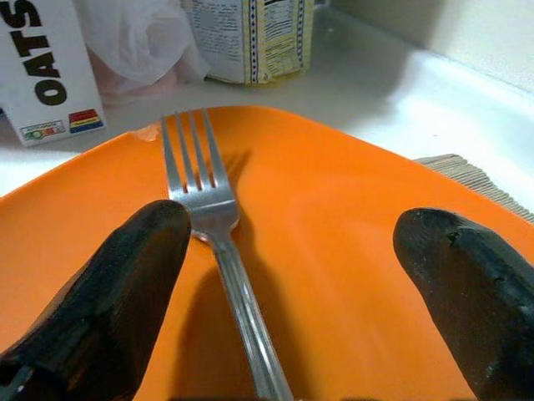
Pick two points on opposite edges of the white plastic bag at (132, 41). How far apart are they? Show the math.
Real size ≈ 6.3 cm
Opposite edges: (90, 54), (189, 24)
Size in pixels = √((189 - 90)² + (54 - 24)²) = 103 px
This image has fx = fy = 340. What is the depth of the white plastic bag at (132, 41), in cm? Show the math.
Depth = focal length · real size / size in pixels = 340 · 6.3 / 103 = 20.8 cm
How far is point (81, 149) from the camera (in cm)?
18.6
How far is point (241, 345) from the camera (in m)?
0.10
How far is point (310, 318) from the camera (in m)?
0.11
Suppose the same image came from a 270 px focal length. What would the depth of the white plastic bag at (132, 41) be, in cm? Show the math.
Depth = focal length · real size / size in pixels = 270 · 6.3 / 103 = 16.5 cm
